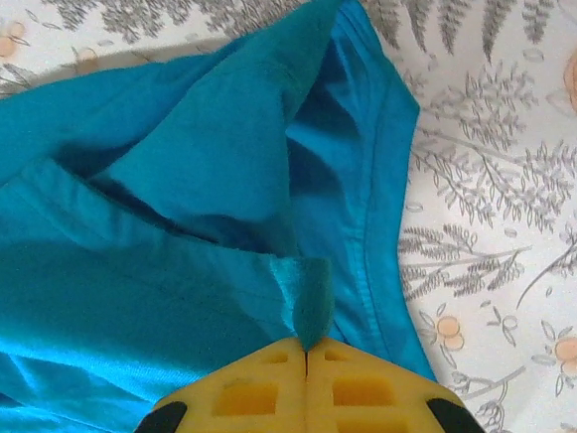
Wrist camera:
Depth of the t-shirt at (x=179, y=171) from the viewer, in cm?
17.0 cm.
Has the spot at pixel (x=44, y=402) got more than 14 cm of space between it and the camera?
Yes.
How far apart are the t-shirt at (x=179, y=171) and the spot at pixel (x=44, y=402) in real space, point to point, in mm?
143 mm.
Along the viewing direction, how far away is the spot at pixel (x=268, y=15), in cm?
18.9 cm.
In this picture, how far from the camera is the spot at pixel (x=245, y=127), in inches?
6.3 in.
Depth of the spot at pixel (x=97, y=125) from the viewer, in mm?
192 mm.
